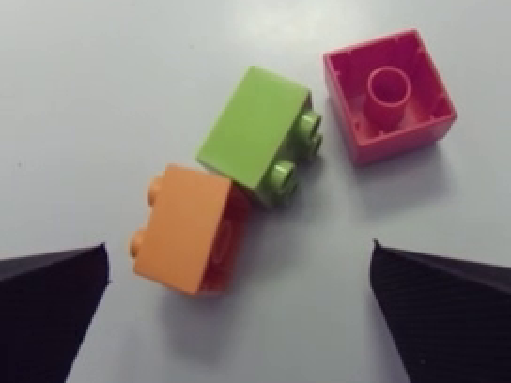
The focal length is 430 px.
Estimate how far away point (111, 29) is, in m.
0.18
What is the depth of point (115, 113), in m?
0.16
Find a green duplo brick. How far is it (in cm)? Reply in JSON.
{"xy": [265, 139], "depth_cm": 11.2}
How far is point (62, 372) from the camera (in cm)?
7.8
